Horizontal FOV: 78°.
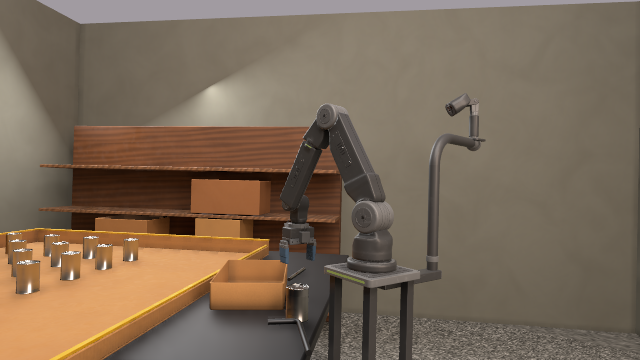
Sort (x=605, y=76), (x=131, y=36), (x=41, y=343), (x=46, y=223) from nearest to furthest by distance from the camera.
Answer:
(x=41, y=343) < (x=605, y=76) < (x=46, y=223) < (x=131, y=36)

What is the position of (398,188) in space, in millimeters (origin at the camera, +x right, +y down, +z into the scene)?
(681, 74, 3421)

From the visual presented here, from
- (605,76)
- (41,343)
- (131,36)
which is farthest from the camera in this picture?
(131,36)

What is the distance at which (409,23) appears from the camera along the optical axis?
134.68 inches

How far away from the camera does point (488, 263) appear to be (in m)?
3.30

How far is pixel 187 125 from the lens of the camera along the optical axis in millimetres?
3721

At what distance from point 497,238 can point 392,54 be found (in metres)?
1.80

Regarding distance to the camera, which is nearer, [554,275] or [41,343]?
[41,343]

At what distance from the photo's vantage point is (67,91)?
12.345 ft

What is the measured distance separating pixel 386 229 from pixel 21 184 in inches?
137.25

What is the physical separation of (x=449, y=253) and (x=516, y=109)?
4.351 feet

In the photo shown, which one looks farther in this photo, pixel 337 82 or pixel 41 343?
pixel 337 82

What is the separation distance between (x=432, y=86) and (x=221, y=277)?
8.618 feet

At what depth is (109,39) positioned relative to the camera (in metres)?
3.85

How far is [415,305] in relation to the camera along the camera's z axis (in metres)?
3.39

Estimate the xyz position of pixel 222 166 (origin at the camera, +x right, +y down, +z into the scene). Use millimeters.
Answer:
(-833, -115, 3370)

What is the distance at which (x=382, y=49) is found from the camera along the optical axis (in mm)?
3454

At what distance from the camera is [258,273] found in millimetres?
1583

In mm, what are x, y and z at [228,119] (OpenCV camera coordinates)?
(-849, -562, 3660)

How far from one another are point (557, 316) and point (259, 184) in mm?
2638

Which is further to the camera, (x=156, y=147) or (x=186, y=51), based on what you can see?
(x=186, y=51)

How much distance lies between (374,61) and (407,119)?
589 millimetres

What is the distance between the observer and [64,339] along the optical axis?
1.00 meters
